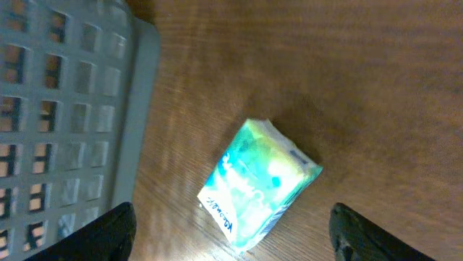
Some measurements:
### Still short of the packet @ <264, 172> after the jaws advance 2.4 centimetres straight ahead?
yes

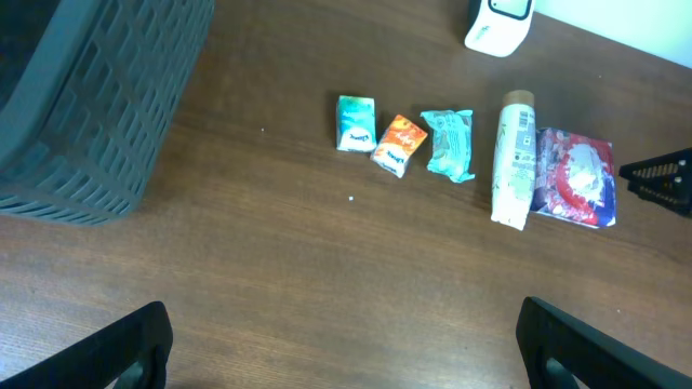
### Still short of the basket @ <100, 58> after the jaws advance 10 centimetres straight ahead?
yes

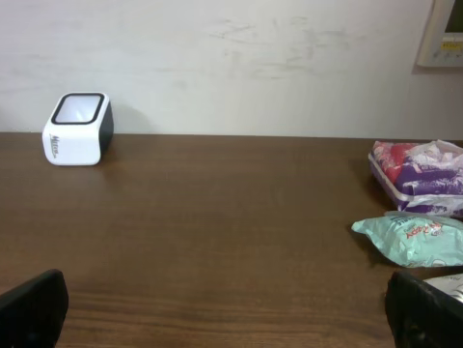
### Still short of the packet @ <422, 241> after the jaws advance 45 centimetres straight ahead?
no

